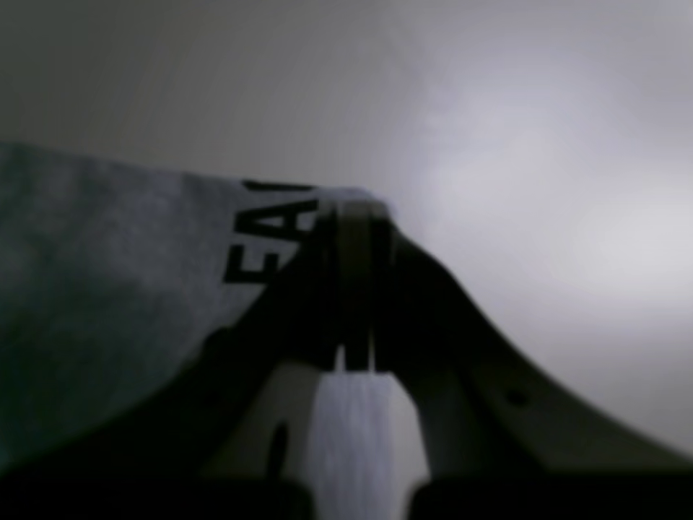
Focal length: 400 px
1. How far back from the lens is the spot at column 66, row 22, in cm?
20.0 centimeters
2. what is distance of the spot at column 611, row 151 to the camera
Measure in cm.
24.4 centimeters
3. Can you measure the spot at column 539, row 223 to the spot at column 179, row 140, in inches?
7.9 inches
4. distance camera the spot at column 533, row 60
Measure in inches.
9.6 inches
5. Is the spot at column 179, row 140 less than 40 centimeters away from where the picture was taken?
yes
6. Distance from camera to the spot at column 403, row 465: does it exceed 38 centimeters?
no
